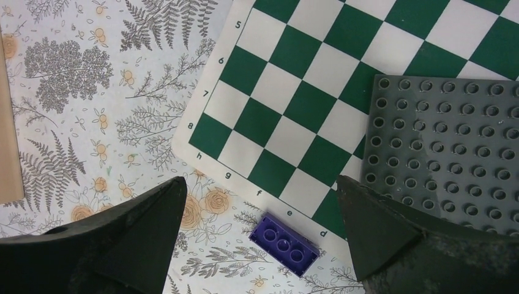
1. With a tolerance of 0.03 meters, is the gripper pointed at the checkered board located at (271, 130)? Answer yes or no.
No
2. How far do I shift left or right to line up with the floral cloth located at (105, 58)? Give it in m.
0.177 left
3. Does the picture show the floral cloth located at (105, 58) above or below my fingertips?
Above
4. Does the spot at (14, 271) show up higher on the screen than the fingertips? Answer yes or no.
No
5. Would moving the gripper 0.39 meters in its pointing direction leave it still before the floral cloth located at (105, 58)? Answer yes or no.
No
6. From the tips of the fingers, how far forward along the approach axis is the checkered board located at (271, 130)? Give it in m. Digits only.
0.099
